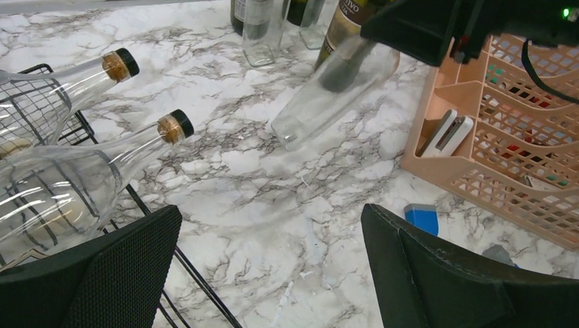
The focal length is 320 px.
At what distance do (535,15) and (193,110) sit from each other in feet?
1.396

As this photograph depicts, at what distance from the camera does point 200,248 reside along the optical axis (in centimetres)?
41.4

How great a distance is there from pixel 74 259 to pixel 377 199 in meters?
0.462

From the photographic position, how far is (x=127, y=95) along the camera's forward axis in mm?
489

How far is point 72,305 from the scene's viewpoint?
0.071 m

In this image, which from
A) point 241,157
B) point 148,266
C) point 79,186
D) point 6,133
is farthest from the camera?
point 241,157

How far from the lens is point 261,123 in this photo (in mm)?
515

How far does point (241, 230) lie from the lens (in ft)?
1.428

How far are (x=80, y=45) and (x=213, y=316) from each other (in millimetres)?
467

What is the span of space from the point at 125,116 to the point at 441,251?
49.0 cm

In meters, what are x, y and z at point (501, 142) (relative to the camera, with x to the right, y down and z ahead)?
(0.361, -0.036, 0.545)

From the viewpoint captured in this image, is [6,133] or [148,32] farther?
[148,32]

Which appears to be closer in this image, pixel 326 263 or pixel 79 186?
pixel 79 186

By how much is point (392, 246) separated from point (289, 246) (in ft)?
1.116

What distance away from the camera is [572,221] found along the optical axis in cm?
47.7

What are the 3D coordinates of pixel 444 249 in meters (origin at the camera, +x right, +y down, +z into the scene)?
(0.044, 0.024, 0.091)

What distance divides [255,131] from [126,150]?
24.7cm

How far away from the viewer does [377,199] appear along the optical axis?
49.9 cm

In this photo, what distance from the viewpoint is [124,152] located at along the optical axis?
0.280 metres

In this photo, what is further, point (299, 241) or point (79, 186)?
point (299, 241)

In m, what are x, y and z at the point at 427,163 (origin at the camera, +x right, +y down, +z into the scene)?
(0.216, 0.000, 0.500)

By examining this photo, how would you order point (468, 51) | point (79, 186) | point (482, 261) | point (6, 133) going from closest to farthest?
point (482, 261)
point (468, 51)
point (79, 186)
point (6, 133)

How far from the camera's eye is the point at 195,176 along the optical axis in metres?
0.455
